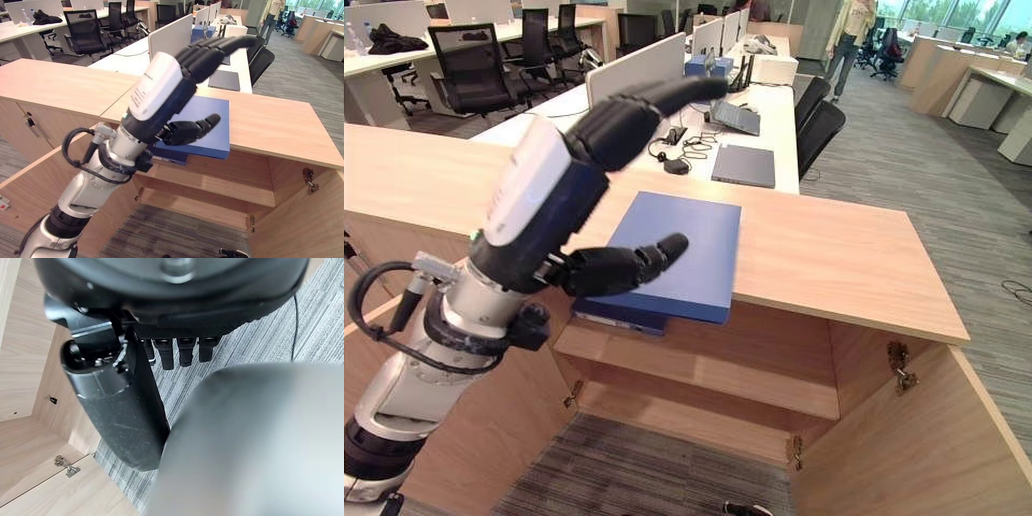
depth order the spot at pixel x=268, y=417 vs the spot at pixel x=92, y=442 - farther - the spot at pixel x=92, y=442
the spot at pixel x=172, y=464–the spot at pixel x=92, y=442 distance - 63.7 cm
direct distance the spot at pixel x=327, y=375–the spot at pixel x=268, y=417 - 3.4 cm
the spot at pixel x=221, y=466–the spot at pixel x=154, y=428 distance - 3.3 cm
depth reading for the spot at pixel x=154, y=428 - 7.5 cm
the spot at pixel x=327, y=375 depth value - 7.4 cm
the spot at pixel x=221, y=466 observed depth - 6.9 cm
